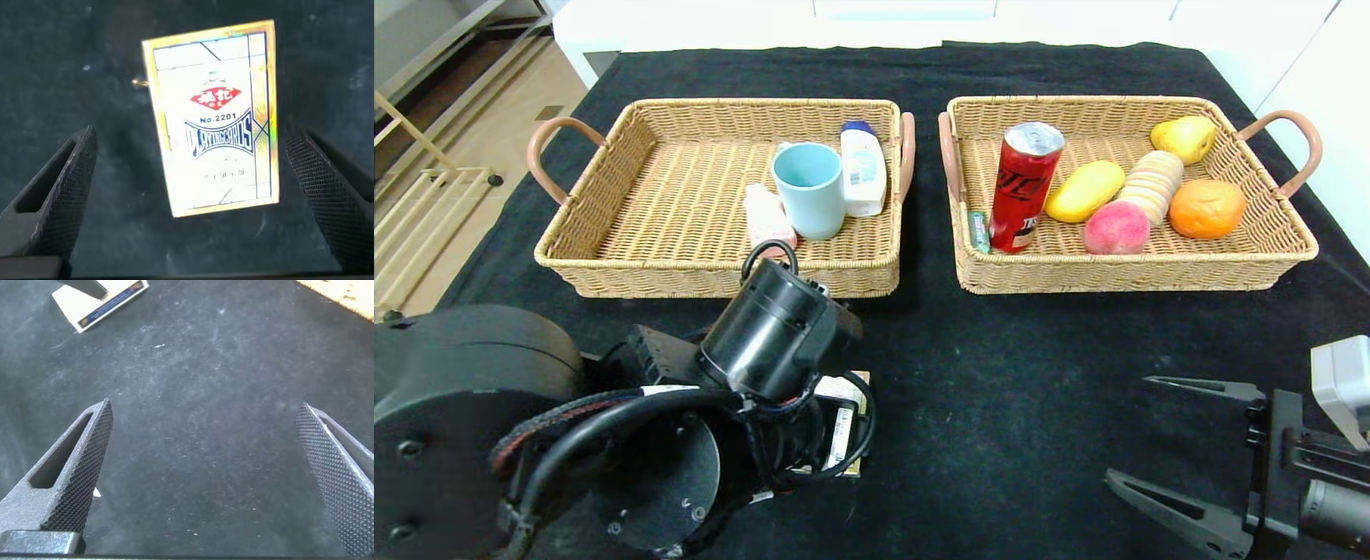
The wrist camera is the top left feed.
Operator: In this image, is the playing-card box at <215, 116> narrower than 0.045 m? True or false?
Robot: False
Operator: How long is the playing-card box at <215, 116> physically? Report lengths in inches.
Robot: 3.8
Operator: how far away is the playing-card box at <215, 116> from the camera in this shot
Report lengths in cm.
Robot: 12.6
